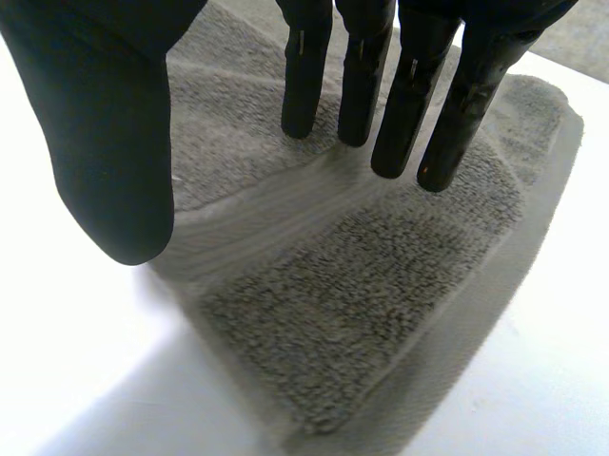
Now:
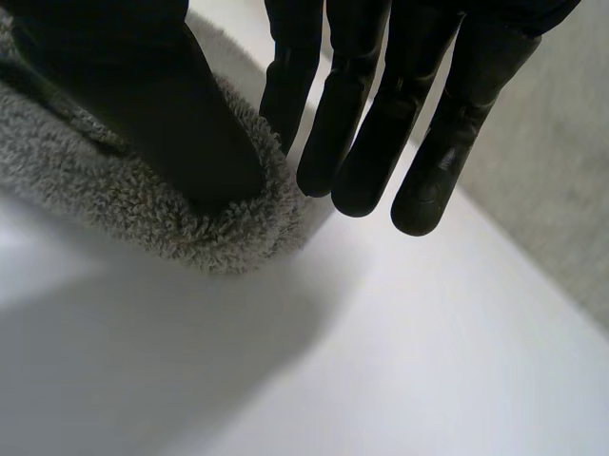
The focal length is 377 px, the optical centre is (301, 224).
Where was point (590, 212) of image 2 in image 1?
out of view
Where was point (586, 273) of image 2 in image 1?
out of view
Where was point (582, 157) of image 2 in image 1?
out of view
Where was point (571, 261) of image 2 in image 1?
out of view
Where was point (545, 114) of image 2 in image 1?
out of view
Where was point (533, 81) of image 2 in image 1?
out of view
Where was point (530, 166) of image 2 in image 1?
out of view
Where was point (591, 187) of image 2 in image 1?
out of view
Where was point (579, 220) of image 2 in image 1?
out of view
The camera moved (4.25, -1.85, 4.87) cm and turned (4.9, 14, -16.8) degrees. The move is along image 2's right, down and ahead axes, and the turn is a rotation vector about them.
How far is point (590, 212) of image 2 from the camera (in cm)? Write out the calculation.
In image 1: out of view, so can't triangulate
Depth ≈ 53.4 cm
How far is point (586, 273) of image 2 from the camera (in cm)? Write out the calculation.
In image 1: out of view, so can't triangulate
Depth ≈ 55.2 cm
